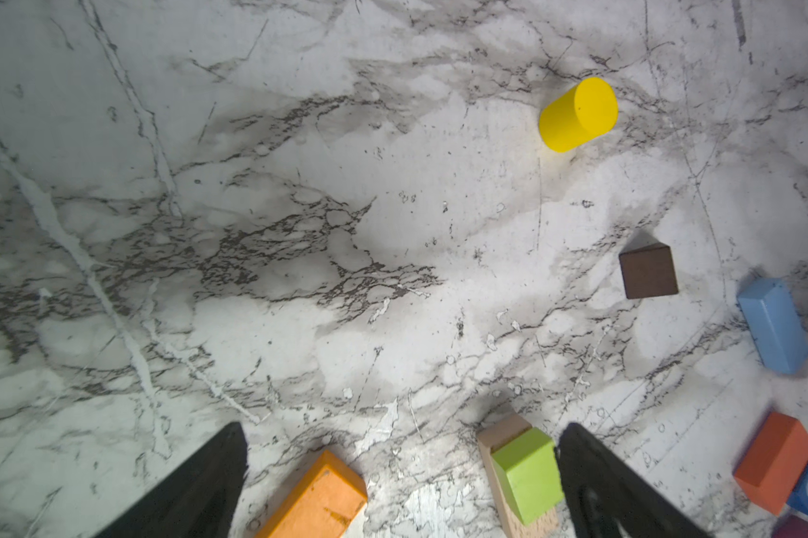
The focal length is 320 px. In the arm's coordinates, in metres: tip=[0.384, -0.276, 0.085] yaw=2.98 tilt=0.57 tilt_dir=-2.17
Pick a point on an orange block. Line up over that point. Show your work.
Orange block: pixel (326, 500)
Going straight down, the gripper lands at: (359, 367)
Offset right in the picture ≈ -0.018 m
Offset up in the picture ≈ -0.054 m
Picture right, in the arm's axes = (cos(yaw), sin(yaw)) = (cos(2.98), sin(2.98)) = (-0.987, 0.161)
Picture up, in the arm's axes = (-sin(yaw), cos(yaw)) = (-0.161, -0.987)
Move = offset right × picture right + offset up × picture up = -0.018 × (-0.987, 0.161) + (-0.054) × (-0.161, -0.987) = (0.026, 0.050) m
Target = tip + move = (0.384, -0.276) + (0.026, 0.050) = (0.410, -0.226) m
Length of the move = √(0.026² + 0.050²) = 0.056 m
Lined up before moving (within 0.02 m)? 0.056 ≥ 0.02, so no
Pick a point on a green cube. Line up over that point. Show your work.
Green cube: pixel (524, 461)
Going straight down, the gripper lands at: (359, 367)
Offset right in the picture ≈ 0.078 m
Offset up in the picture ≈ -0.041 m
Picture right, in the arm's axes = (cos(yaw), sin(yaw)) = (cos(2.98), sin(2.98)) = (-0.987, 0.161)
Picture up, in the arm's axes = (-sin(yaw), cos(yaw)) = (-0.161, -0.987)
Move = offset right × picture right + offset up × picture up = 0.078 × (-0.987, 0.161) + (-0.041) × (-0.161, -0.987) = (-0.070, 0.053) m
Target = tip + move = (0.384, -0.276) + (-0.070, 0.053) = (0.314, -0.223) m
Length of the move = √((-0.070)² + 0.053²) = 0.088 m
Lined up before moving (within 0.02 m)? 0.088 ≥ 0.02, so no
